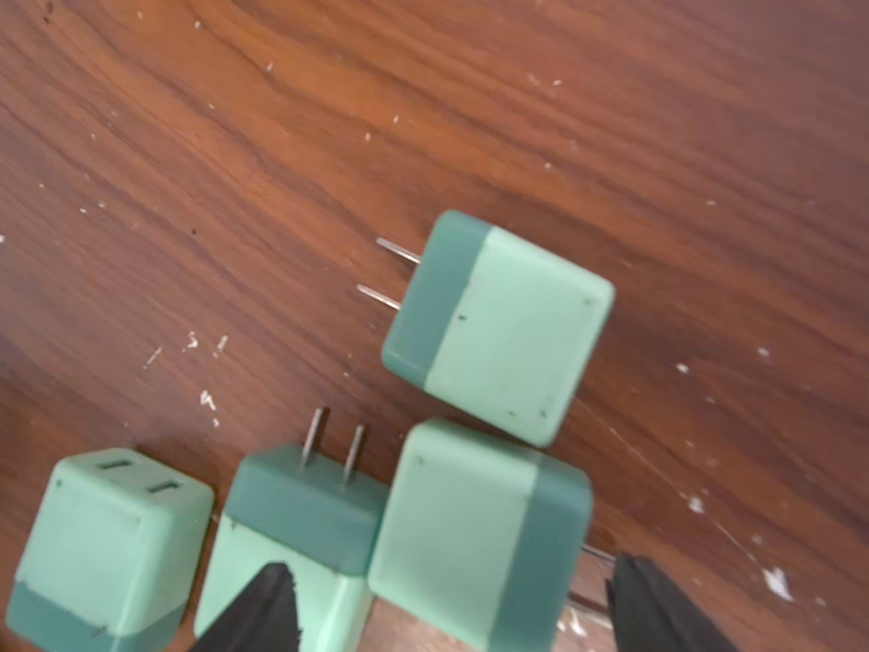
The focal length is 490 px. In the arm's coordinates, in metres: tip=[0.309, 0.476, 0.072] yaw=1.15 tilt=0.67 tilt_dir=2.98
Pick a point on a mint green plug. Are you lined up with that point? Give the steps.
Mint green plug: pixel (487, 516)
Going straight down, the gripper lands at: (460, 554)
Gap right in the image ≈ 0.006 m
Gap up in the image ≈ 0.009 m
Image right, in the arm's axes = (cos(yaw), sin(yaw)) = (cos(1.15), sin(1.15)) = (0.408, 0.913)
Image up, in the arm's axes = (-sin(yaw), cos(yaw)) = (-0.913, 0.408)
Move = gap right × image right + gap up × image up = 0.006 × (0.408, 0.913) + 0.009 × (-0.913, 0.408) = (-0.006, 0.009) m
Goal = tip + move = (0.309, 0.476) + (-0.006, 0.009) = (0.303, 0.485) m
Distance to move = √((-0.006)² + 0.009²) = 0.011 m
Lined up (within 0.02 m)? 0.011 < 0.02, so yes
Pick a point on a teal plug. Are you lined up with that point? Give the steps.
Teal plug: pixel (105, 571)
Going straight down, the gripper lands at: (460, 554)
Gap right in the image ≈ -0.099 m
Gap up in the image ≈ -0.009 m
Image right, in the arm's axes = (cos(yaw), sin(yaw)) = (cos(1.15), sin(1.15)) = (0.408, 0.913)
Image up, in the arm's axes = (-sin(yaw), cos(yaw)) = (-0.913, 0.408)
Move = gap right × image right + gap up × image up = -0.099 × (0.408, 0.913) + (-0.009) × (-0.913, 0.408) = (-0.032, -0.094) m
Goal = tip + move = (0.309, 0.476) + (-0.032, -0.094) = (0.277, 0.382) m
Distance to move = √((-0.032)² + (-0.094)²) = 0.099 m
Lined up (within 0.02 m)? 0.099 ≥ 0.02, so no
